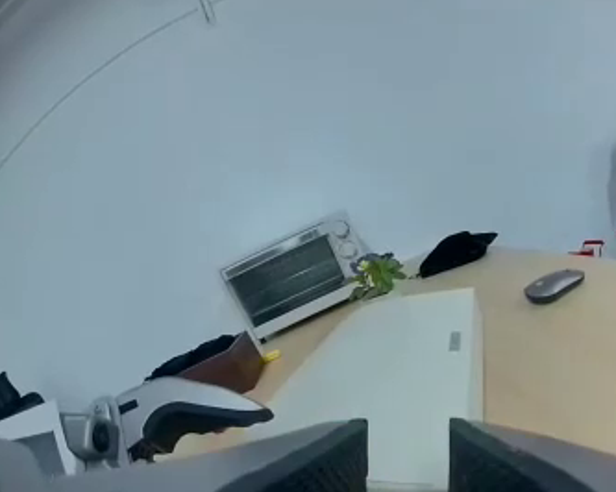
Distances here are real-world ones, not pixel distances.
<question>Measure the straight-line distance from the point at (454,145) to the point at (391,150). Round it.</question>
<answer>11 inches</answer>
<question>Is the camera more than 100 inches away from the point at (391,150)? Return a boolean.</question>
<answer>False</answer>
<question>Hey, which is nearer the camera, the point at (415,41) or the point at (568,259)?</question>
<answer>The point at (568,259)</answer>
<question>How much distance separates the camera from the point at (561,298)? Round it.</question>
<answer>11 inches</answer>
<question>In this photo, does the point at (296,263) lie less than 20 inches from the point the shot was taken from? Return a boolean.</question>
<answer>False</answer>
<question>Can you measure the point at (296,263) to the point at (502,209)? Round it.</question>
<answer>35 inches</answer>
<question>Could you check if the point at (454,145) is closer to the camera than 30 inches? Return a boolean.</question>
<answer>False</answer>
<question>At what distance from the camera does the point at (502,209) appear? Round it.</question>
<answer>40 inches</answer>
